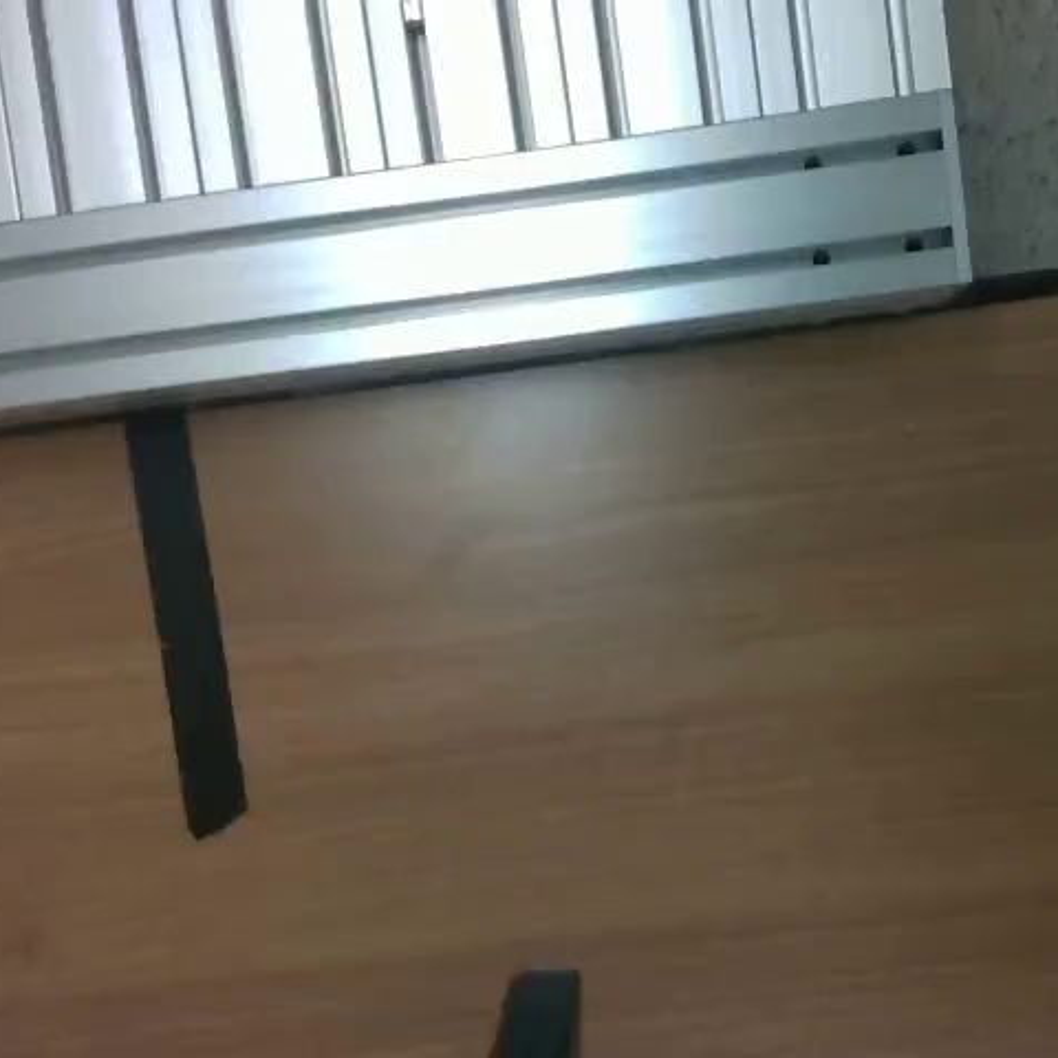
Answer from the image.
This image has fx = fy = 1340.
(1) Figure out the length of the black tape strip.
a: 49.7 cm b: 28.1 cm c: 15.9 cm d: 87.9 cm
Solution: c: 15.9 cm
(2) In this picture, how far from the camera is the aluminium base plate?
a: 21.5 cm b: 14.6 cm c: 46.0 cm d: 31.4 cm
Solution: c: 46.0 cm
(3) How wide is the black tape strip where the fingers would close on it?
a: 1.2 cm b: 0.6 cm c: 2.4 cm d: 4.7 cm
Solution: c: 2.4 cm
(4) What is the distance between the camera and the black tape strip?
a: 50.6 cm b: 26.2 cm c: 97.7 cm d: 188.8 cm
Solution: a: 50.6 cm
